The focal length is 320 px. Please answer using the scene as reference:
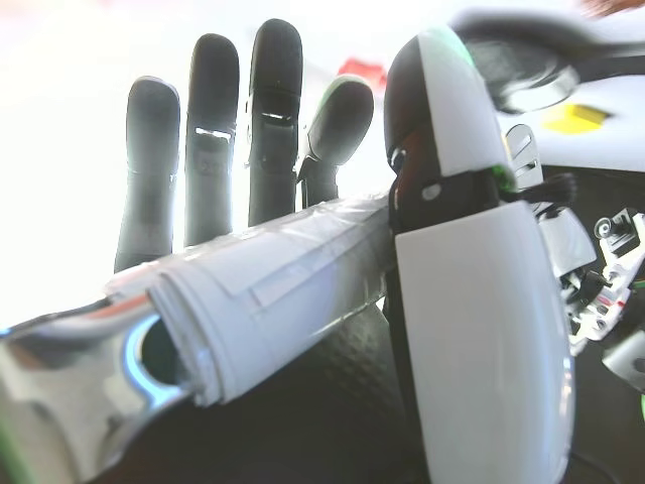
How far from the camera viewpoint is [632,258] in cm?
31.3

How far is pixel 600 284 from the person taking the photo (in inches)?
11.79

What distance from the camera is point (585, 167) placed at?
1.825 feet

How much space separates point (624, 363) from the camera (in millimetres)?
265

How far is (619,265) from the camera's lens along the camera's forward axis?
320 millimetres

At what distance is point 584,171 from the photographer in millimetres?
565
